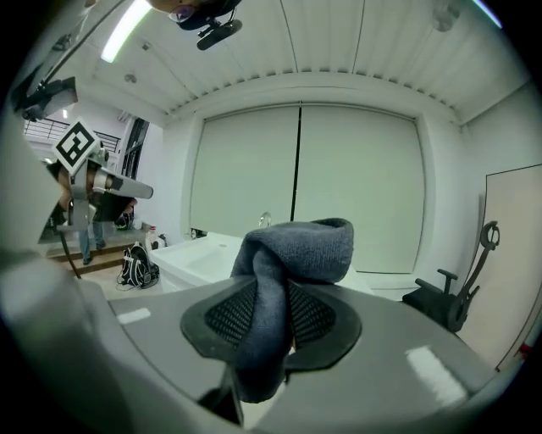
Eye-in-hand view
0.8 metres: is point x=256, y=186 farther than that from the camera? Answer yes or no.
Yes

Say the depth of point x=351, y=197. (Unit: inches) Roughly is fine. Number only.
50

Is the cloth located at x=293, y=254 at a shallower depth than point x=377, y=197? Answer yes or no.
Yes

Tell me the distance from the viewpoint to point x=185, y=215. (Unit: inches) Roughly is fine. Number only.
73

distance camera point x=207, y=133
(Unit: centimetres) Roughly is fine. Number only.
183

